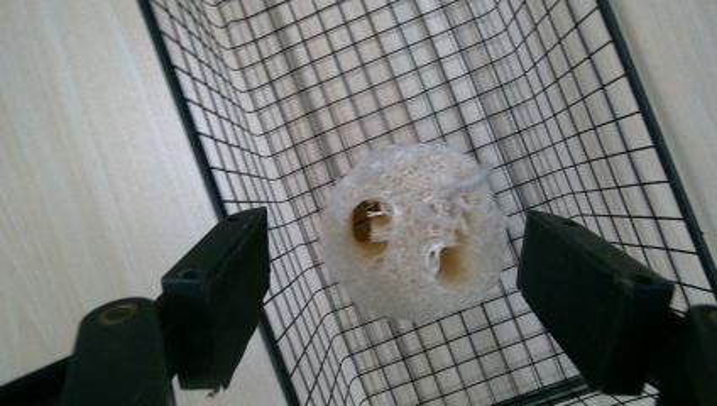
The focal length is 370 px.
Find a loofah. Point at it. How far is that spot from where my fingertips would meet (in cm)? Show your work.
Where the fingertips would meet: at (386, 224), depth ≈ 11.2 cm
Loofah: at (415, 230), depth ≈ 11.9 cm
Ahead = object depth - fingertip depth = 11.9 - 11.2 = 0.7 cm
Right of the fingertips ≈ 1.0 cm
Down from the fingertips ≈ 0.3 cm
Total distance = √(ahead² + right² + down²) = √(0.7² + 1.0² + 0.3²) = 1.3 cm
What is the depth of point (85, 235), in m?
0.214
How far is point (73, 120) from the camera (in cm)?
21.5
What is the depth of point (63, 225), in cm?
21.5
